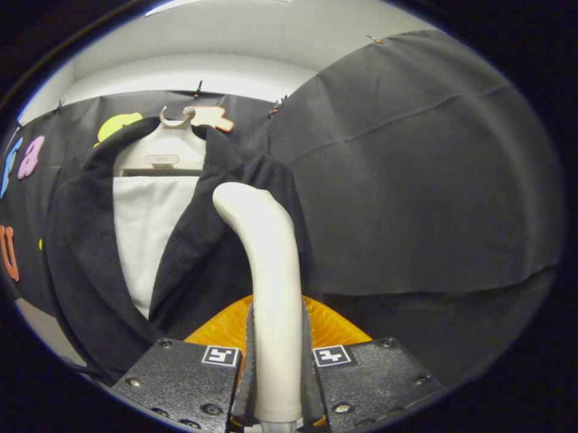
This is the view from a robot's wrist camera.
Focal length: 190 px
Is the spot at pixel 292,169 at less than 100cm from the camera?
yes

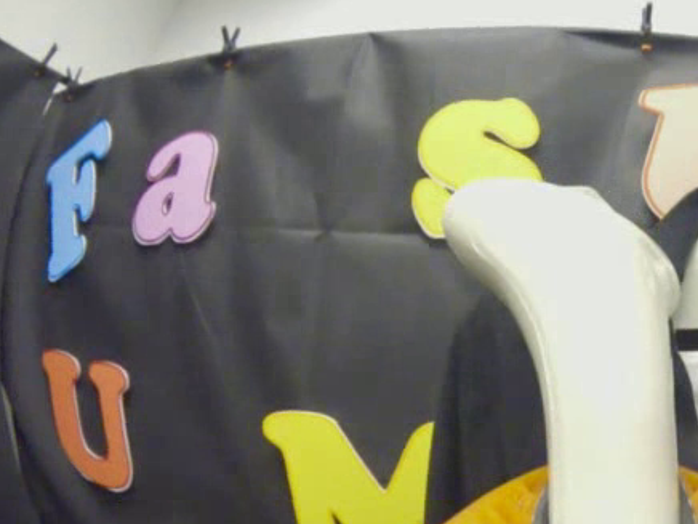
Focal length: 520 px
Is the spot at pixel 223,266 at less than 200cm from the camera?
yes

